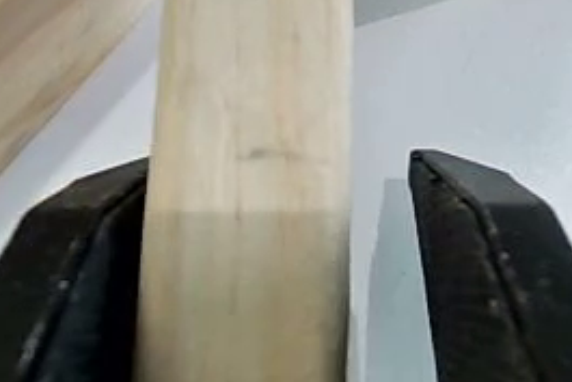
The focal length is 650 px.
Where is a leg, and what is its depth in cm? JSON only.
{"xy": [257, 22], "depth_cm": 8.2}
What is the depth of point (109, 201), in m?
0.074
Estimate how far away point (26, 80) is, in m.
0.136
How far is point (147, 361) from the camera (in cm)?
6.9
